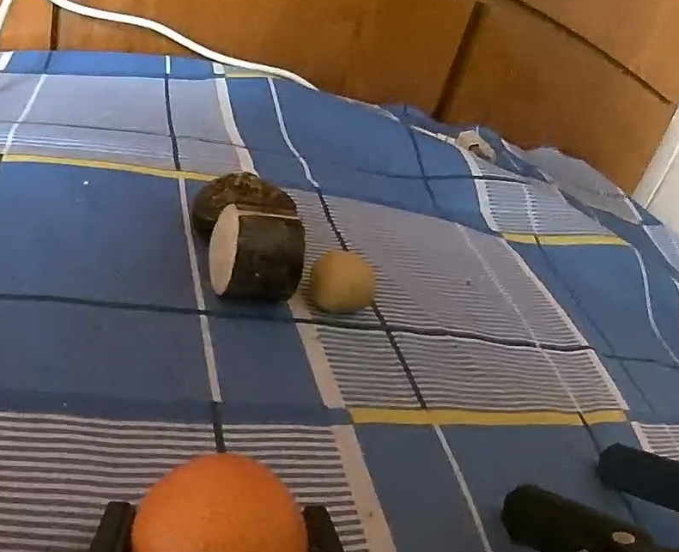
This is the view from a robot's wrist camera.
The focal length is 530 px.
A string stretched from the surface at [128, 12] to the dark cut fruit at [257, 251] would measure 0.350 metres.
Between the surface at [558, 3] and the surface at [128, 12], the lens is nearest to the surface at [128, 12].
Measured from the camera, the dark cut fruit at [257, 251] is 0.184 metres away.
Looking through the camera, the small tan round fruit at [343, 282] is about 0.209 metres away.
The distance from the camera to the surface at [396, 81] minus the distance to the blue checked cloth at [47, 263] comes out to 0.351 metres.
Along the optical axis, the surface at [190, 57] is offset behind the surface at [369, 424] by 0.251 metres.
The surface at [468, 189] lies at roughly 0.373 metres from the camera.
